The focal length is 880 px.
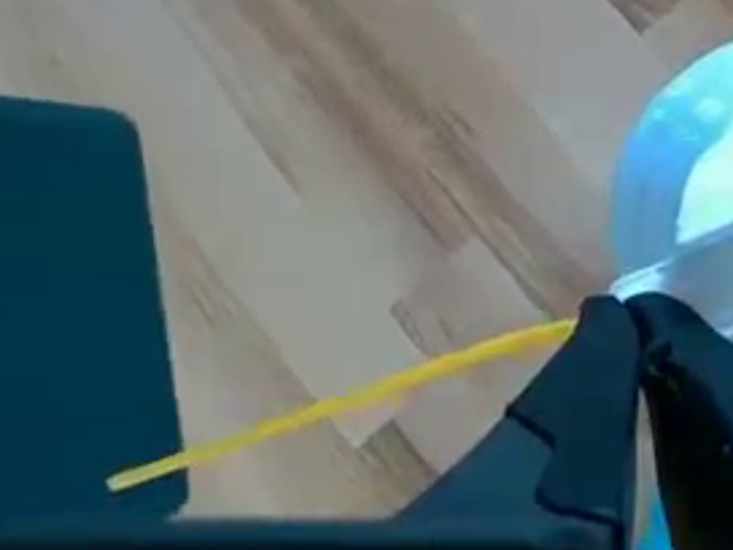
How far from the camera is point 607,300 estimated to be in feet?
0.336

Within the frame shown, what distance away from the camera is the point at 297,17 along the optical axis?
33.8 centimetres

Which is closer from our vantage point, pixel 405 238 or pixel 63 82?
pixel 405 238

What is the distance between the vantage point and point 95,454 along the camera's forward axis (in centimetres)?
22.2

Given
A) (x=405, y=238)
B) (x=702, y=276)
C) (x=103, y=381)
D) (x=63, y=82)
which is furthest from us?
(x=63, y=82)

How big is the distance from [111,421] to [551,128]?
0.556 feet

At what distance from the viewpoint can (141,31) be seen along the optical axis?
1.186 ft

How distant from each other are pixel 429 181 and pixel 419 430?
0.299ft

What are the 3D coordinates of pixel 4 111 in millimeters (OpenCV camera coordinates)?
(-78, -37, 213)

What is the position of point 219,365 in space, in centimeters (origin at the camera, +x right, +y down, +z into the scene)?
(-5.3, 3.4, 35.8)

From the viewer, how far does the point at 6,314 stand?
0.676 ft

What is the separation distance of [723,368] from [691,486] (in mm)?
12

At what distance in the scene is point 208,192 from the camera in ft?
1.166

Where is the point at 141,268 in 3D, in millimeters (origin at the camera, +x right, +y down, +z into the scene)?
(-54, -2, 237)

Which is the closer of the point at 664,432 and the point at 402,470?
the point at 664,432

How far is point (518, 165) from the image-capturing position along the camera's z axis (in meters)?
0.310

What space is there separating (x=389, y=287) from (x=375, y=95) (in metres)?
0.071

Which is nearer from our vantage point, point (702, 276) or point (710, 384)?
point (710, 384)

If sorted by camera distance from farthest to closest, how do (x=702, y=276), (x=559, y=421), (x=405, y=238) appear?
(x=405, y=238) → (x=702, y=276) → (x=559, y=421)

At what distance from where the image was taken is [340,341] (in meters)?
0.340

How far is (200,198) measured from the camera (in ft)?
1.171

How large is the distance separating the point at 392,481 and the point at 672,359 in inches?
10.30

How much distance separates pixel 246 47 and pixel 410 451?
0.165 m
